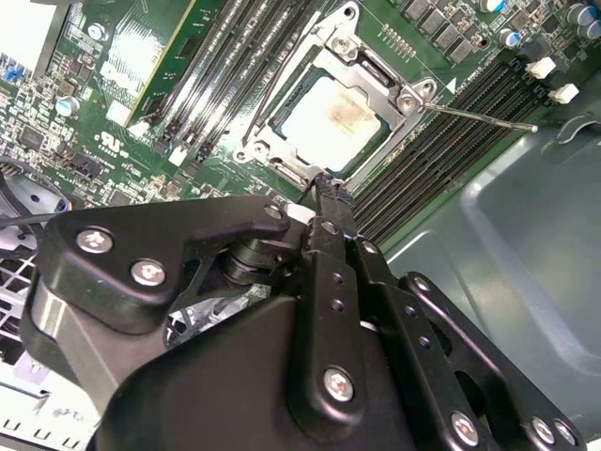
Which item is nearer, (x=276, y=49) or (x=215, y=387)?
(x=215, y=387)

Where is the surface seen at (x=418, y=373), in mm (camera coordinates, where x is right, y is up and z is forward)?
(24, -30, 73)

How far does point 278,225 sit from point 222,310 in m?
0.227

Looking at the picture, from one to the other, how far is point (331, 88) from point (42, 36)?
0.465 ft

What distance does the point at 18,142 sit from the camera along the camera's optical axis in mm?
216

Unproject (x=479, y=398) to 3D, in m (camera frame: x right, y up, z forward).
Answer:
(0.045, -0.044, 0.092)

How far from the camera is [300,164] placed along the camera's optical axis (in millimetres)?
215

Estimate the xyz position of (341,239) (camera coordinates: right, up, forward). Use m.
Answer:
(0.013, -0.005, 0.117)

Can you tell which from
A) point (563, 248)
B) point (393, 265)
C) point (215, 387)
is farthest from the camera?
point (393, 265)

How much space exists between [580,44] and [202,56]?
189mm

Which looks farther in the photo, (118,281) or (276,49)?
(276,49)

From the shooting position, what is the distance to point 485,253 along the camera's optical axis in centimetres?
19.2

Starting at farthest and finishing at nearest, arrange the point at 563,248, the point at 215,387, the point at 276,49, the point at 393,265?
the point at 393,265, the point at 276,49, the point at 563,248, the point at 215,387

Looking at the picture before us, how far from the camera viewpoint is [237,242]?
106 millimetres

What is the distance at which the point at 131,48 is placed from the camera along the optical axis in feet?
0.612

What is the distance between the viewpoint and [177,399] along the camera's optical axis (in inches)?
2.17

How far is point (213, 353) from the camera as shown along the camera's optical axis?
0.212 feet

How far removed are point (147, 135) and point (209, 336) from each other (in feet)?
0.577

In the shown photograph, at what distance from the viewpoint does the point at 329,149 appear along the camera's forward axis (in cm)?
20.9

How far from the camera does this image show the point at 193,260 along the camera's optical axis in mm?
90

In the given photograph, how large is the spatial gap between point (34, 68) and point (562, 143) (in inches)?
10.73

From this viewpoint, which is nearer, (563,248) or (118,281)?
(118,281)

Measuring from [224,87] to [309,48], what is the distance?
4.8 cm
